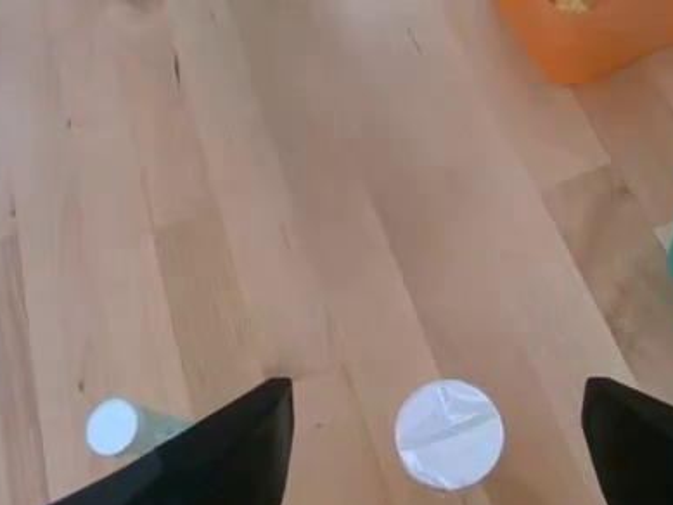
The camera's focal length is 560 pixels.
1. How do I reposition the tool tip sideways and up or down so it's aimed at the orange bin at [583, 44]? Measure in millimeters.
right 102mm, up 86mm
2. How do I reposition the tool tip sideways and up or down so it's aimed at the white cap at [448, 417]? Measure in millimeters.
right 15mm, down 70mm
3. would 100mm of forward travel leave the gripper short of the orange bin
yes
